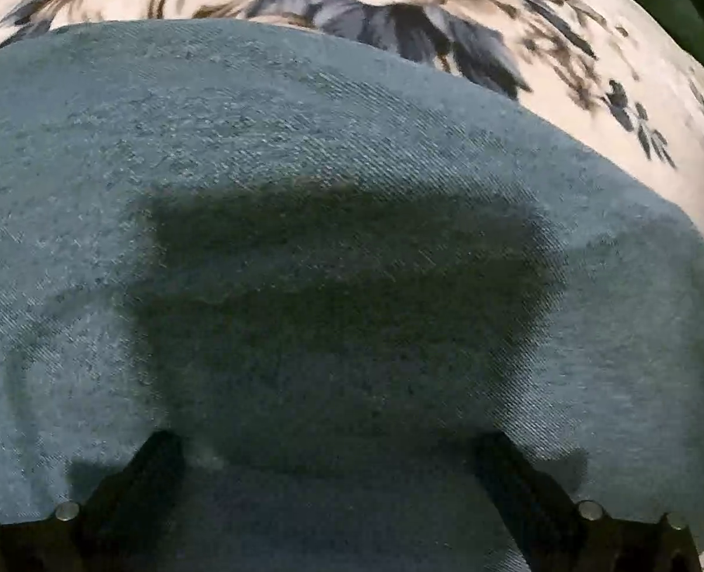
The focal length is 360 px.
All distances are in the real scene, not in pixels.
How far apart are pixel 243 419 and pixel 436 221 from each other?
0.234 feet

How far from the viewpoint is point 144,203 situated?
0.081 metres

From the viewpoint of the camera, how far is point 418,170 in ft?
0.283

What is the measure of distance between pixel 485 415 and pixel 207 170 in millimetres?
100

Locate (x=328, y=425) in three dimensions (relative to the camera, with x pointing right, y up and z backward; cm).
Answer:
(-0.6, -3.6, -8.9)

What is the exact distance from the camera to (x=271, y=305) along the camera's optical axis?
85 mm

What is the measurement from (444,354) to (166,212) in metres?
0.081

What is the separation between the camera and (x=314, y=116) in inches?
3.30

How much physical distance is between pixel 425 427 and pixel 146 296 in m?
0.083

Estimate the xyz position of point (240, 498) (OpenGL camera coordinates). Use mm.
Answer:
(-33, -62, -89)

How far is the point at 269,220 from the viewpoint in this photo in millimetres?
84

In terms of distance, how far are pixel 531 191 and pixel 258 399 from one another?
94 mm

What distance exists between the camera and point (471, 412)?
92mm

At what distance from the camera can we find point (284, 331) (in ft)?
0.283

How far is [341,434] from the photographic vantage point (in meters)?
0.089

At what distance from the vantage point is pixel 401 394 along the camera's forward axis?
0.090m

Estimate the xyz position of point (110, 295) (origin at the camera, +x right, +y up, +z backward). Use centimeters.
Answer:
(-6.5, -0.1, -8.2)

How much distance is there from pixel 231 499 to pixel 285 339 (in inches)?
2.12
